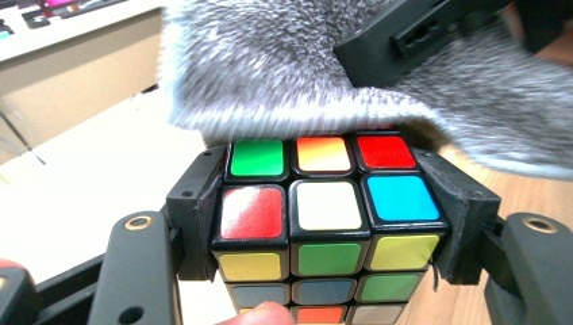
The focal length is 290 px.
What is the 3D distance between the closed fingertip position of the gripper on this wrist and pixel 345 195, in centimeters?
4.1

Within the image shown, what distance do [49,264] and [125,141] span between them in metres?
0.195

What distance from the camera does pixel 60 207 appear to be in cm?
30.5

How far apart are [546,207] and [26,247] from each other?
0.422m

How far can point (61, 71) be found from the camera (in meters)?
1.285

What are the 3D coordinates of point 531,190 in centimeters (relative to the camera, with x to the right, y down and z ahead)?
(17.5, 2.0, 20.8)

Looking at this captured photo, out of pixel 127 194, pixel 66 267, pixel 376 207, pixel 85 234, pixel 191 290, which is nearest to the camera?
pixel 376 207

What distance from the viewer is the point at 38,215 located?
0.301 m

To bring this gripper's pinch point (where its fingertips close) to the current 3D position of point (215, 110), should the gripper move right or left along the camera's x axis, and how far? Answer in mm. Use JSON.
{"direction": "left", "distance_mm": 35}

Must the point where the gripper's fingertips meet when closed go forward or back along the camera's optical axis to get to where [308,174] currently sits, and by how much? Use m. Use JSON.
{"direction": "back", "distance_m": 0.034}

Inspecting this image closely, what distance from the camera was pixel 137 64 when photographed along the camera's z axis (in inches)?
61.50

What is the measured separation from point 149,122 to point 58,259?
236 mm

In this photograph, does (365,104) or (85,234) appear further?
(85,234)

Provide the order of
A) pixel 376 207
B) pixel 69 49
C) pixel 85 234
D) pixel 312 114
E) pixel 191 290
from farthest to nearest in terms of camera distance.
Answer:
pixel 69 49 > pixel 85 234 > pixel 191 290 > pixel 312 114 > pixel 376 207

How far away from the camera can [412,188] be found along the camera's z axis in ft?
0.236

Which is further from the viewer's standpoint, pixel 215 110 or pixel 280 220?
pixel 215 110

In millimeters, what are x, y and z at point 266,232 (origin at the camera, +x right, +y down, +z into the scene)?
(-4, 16, 66)

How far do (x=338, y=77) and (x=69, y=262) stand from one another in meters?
0.263

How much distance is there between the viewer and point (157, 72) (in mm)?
1671

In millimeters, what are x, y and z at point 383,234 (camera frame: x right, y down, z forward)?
(21, 16, 64)

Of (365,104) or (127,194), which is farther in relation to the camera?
(127,194)

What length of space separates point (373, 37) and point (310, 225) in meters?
0.078

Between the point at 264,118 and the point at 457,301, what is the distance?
0.489 feet

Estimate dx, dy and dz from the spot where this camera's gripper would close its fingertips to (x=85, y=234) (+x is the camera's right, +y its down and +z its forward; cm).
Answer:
(-19.2, 6.4, 15.3)

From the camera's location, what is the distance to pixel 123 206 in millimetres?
286

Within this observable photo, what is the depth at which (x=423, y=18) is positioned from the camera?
0.345ft

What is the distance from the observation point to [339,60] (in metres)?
0.117
